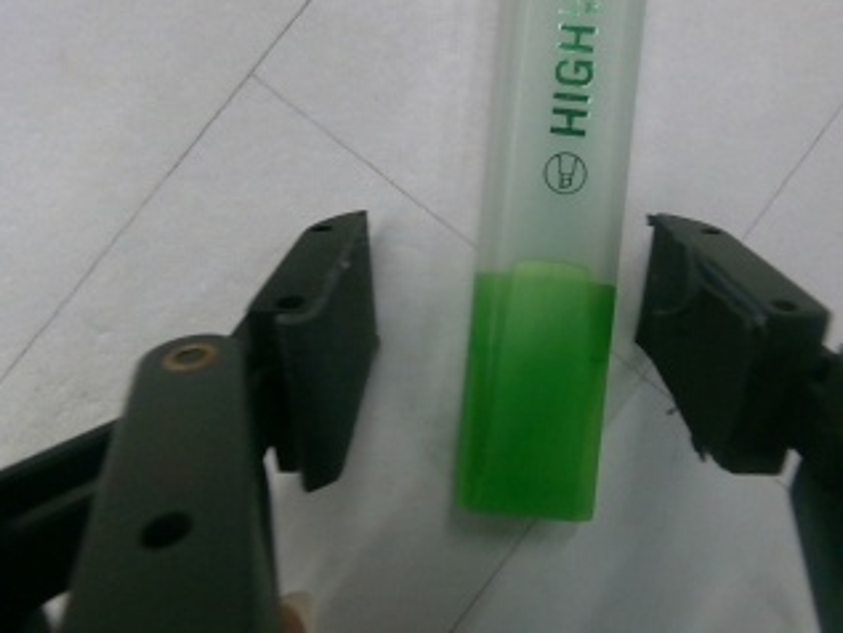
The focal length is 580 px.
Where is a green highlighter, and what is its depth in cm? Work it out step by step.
Location: (551, 227)
Opposite edges: (481, 245), (616, 258)
Apparent size = √((616 - 481)² + (258 - 245)²) = 136 px
Actual size ≈ 2.3 cm
Depth = focal length · actual size / apparent size = 580 · 2.3 / 136 = 9.8 cm
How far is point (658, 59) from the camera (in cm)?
10.9
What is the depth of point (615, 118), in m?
0.097
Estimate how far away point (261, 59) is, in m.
0.109
